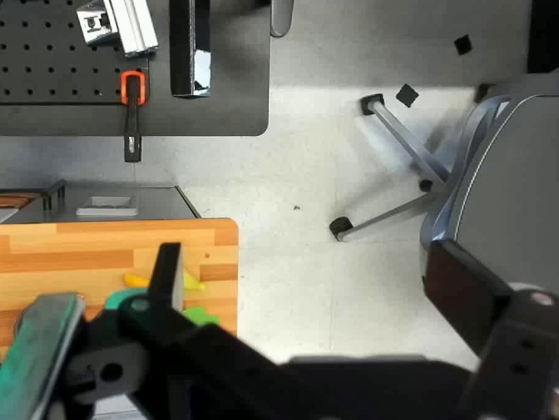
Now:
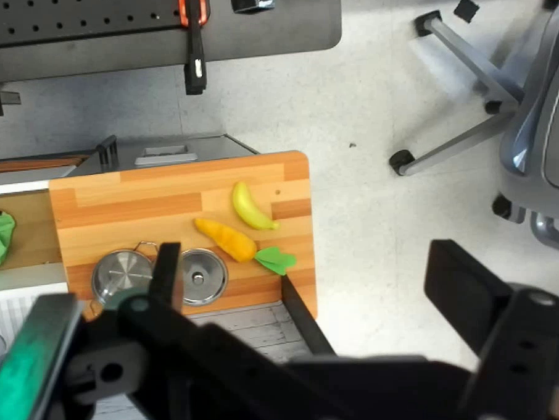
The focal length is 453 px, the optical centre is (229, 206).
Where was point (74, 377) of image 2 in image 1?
on the gripper
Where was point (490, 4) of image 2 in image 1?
[428, 92]
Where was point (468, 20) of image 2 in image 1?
[408, 105]
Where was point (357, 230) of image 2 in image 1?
[296, 289]
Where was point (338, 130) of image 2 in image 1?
[284, 192]
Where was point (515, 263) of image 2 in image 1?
[438, 334]
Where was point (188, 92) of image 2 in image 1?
[126, 159]
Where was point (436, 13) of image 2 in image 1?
[379, 96]
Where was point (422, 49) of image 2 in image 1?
[366, 126]
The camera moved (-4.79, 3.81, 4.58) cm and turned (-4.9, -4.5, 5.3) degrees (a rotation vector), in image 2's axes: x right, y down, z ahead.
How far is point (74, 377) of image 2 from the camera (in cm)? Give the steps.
Match in image 1: it moves with the camera, so can't triangulate
Estimated depth ≈ 9.8 cm
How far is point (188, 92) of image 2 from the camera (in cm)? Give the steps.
Match in image 1: (126, 159)
Lens distortion: small
Without the rotation = (126, 159) rotated by (4.9, 4.5, -5.3) degrees = (156, 129)
Parallax in y = 129 - 92 = 37 px
Pixels from centre = 129 - 206 = -77 px
Depth = (focal length × move down - pixels from centre × move ahead) / parallax = (453 × 3.81 - (-77) × 4.58) / 37 = (1725.93 - (-352.66)) / 37 = 2078.59 / 37 = 56.2 cm
